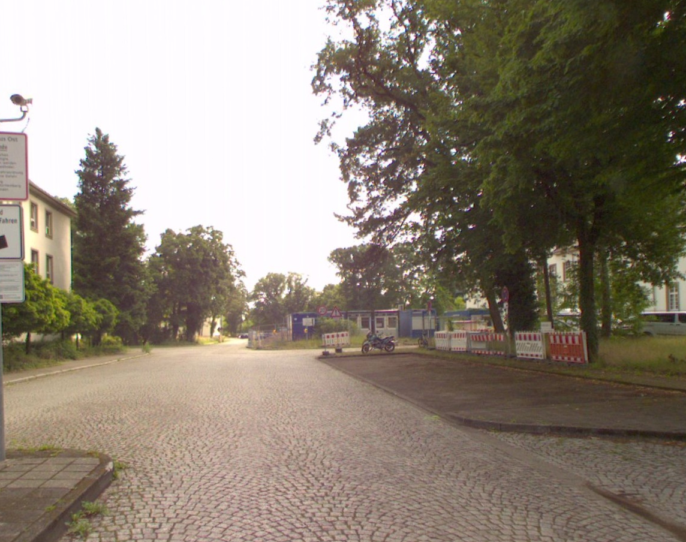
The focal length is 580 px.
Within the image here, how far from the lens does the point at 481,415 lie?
1012 cm

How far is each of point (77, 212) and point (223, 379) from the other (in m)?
31.1

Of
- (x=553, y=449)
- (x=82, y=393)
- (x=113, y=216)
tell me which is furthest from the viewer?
(x=113, y=216)

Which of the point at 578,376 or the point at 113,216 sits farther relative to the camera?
the point at 113,216

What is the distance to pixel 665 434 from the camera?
8414 millimetres

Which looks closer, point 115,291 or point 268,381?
point 268,381

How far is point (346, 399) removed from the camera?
1333 centimetres

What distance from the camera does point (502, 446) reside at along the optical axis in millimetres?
8149

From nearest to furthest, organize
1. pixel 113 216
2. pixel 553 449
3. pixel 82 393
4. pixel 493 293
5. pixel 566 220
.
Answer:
pixel 553 449, pixel 82 393, pixel 566 220, pixel 493 293, pixel 113 216

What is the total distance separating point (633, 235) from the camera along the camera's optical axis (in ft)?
63.9

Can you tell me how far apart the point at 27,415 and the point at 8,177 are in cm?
621

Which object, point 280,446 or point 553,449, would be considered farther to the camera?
point 553,449

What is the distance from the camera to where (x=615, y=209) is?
20.9m

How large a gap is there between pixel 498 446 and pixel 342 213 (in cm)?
3283

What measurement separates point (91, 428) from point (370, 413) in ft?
16.8

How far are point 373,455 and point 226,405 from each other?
5.30m

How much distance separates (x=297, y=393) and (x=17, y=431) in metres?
7.56

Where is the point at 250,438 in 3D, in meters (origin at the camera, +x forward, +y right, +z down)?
(8.12, -1.36, 2.39)

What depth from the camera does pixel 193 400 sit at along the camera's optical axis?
489 inches

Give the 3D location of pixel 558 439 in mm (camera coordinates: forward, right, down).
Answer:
(8610, 3026, 2409)

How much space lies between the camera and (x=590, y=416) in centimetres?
951

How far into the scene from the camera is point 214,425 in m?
9.13

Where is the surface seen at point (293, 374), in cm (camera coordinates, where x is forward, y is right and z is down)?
(2122, -195, 380)
